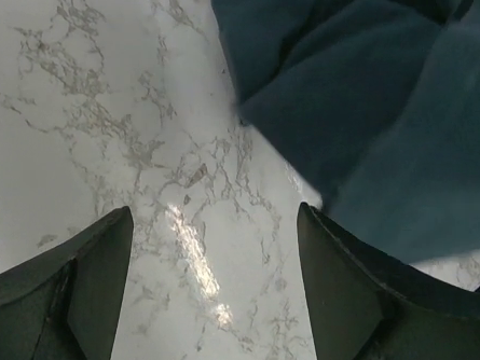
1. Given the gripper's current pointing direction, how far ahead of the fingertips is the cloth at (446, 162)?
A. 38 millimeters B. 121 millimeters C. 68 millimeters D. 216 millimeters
A
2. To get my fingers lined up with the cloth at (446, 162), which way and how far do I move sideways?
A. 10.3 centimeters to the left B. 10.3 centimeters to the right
B
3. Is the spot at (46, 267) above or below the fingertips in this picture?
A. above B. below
B
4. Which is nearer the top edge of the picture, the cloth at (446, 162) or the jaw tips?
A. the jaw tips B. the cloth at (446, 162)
B
